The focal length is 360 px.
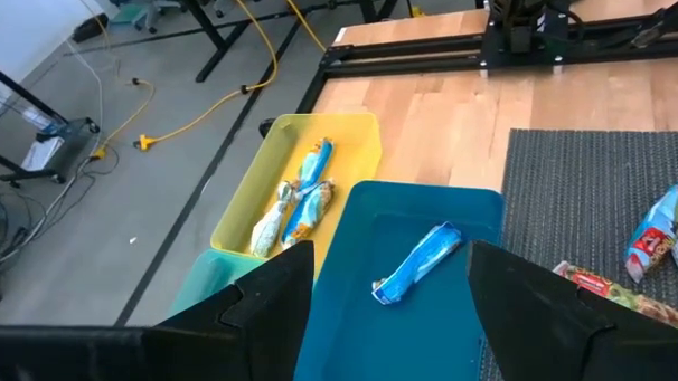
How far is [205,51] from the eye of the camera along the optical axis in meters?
3.248

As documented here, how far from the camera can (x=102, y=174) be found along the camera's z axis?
2.612 metres

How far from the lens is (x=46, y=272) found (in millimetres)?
2167

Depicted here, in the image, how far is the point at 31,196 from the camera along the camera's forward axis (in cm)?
277.9

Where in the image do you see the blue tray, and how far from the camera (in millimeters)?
(356,324), 436 millimeters

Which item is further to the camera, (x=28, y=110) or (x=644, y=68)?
(x=28, y=110)

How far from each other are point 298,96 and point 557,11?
6.224 ft

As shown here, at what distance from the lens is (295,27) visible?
2.919 metres

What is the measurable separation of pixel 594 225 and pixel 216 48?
3.327m

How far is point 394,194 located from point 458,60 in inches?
12.30

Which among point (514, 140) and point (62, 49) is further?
point (62, 49)

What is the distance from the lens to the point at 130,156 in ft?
8.605

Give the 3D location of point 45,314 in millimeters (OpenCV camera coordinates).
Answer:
(-1571, 665, 1948)

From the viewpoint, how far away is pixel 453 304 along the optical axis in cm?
40.8

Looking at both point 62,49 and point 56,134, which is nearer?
point 56,134

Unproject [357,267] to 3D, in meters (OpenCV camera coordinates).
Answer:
(0.025, 0.102, 0.478)

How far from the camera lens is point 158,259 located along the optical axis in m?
1.887

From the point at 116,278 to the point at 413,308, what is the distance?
197.9 centimetres
